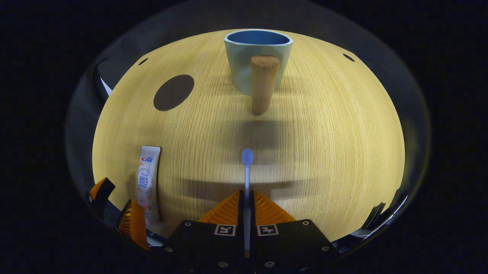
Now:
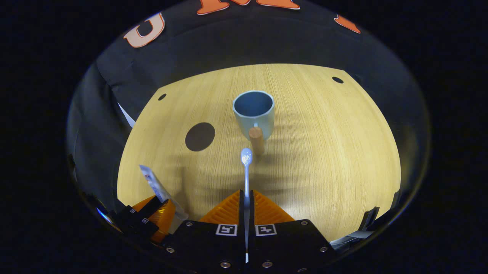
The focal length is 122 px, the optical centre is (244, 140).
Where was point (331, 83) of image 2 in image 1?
[342, 58]
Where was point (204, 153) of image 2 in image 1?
[175, 112]
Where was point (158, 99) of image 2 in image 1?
[139, 64]
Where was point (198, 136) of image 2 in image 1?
[171, 91]
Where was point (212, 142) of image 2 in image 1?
[188, 97]
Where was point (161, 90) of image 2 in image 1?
[144, 56]
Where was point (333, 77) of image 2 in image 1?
[344, 54]
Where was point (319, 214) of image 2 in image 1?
[336, 208]
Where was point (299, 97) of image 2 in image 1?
[309, 59]
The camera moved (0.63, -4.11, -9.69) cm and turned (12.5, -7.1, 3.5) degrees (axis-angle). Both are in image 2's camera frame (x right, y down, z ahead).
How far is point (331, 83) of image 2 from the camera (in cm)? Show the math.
Match in image 1: (342, 58)
Lens distortion: too large to triangulate
Depth ≈ 33.7 cm
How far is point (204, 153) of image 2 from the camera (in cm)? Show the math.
Match in image 1: (175, 112)
Lens distortion: too large to triangulate
Depth ≈ 28.6 cm
